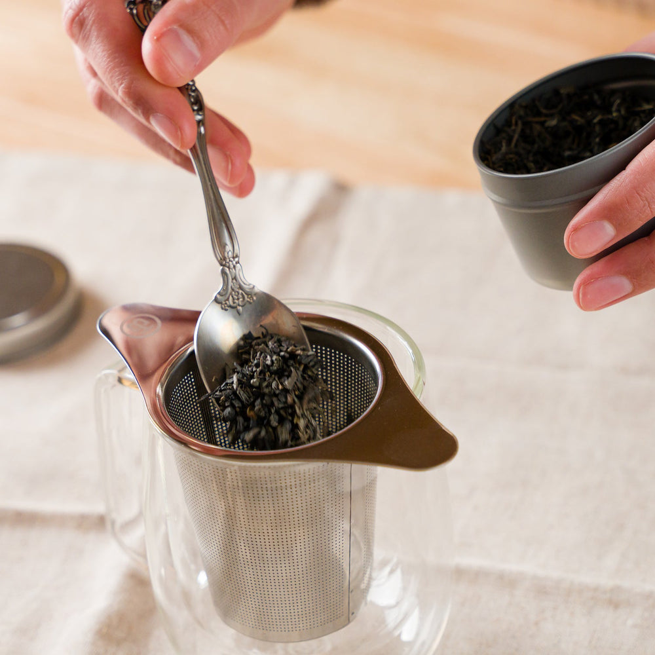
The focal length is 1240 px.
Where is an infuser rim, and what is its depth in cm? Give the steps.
Position in the image: (276, 454)
Endpoints: (158, 428), (390, 355)
Apparent size = √((390 − 158)² + (428 − 355)²) = 243 px
True size ≈ 6.5 cm
Distance = focal length × true size / apparent size = 1240 × 6.5 / 243 = 33.2 cm
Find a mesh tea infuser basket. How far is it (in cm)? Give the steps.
Position in the image: (281, 493)
Endpoints: (185, 310), (357, 608)
Apparent size = √((357 − 185)² + (608 − 310)²) = 344 px
True size ≈ 9.7 cm
Distance = focal length × true size / apparent size = 1240 × 9.7 / 344 = 35.0 cm
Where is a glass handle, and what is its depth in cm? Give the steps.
Position in the image: (122, 456)
Endpoints: (116, 364), (139, 564)
Apparent size = √((139 − 116)² + (564 − 364)²) = 201 px
True size ≈ 6.5 cm
Distance = focal length × true size / apparent size = 1240 × 6.5 / 201 = 40.1 cm
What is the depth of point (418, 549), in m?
0.372
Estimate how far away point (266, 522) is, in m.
0.337
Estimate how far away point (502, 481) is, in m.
0.436
